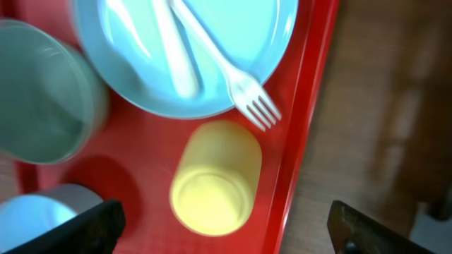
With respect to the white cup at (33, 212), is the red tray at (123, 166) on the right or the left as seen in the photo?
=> Right
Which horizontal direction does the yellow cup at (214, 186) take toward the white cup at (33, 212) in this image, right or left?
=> Left
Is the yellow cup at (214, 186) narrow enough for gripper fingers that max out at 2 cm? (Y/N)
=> N
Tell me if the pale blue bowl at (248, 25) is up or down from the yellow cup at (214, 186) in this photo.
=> Up
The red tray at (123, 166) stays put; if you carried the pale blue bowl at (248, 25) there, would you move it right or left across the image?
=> Left
